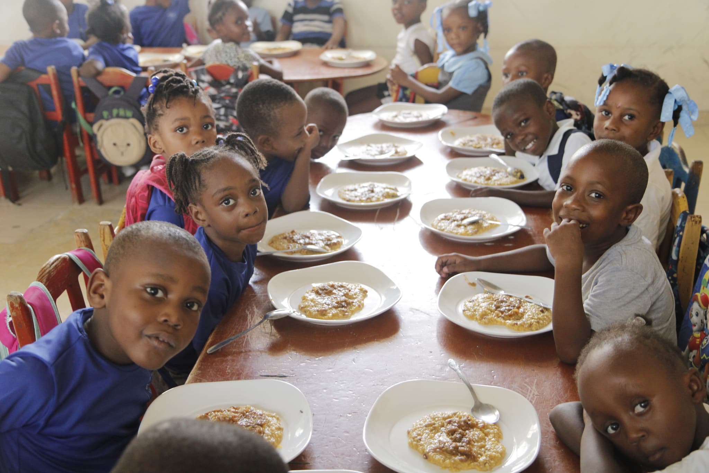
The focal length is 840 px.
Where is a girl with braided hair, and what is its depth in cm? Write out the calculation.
Location: (220, 227)
Edge pixels: (180, 382), (231, 133)
Span in the image = √((231 − 180)² + (382 − 133)²) = 254 px
Physical span ≈ 48.4 cm
Depth = focal length × physical span ÷ span in the image = 840 × 48.4 ÷ 254 = 160.1 cm
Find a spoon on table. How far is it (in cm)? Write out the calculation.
Location: (240, 334)
Edge pixels: (207, 352), (288, 308)
Span in the image = √((288 − 207)² + (352 − 308)²) = 92 px
Physical span ≈ 16.0 cm
Depth = focal length × physical span ÷ span in the image = 840 × 16.0 ÷ 92 = 146.1 cm
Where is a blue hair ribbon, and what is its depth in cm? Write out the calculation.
Location: (684, 115)
Edge pixels: (676, 84), (688, 138)
Span in the image = √((688 − 676)² + (138 − 84)²) = 55 px
Physical span ≈ 12.0 cm
Depth = focal length × physical span ÷ span in the image = 840 × 12.0 ÷ 55 = 183.3 cm
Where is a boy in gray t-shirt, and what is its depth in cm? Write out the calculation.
Location: (591, 250)
Edge pixels: (574, 361), (606, 140)
Span in the image = √((606 − 574)² + (361 − 140)²) = 223 px
Physical span ≈ 38.9 cm
Depth = focal length × physical span ÷ span in the image = 840 × 38.9 ÷ 223 = 146.5 cm
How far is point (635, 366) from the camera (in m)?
1.169
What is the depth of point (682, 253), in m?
1.631
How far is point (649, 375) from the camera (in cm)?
116.3
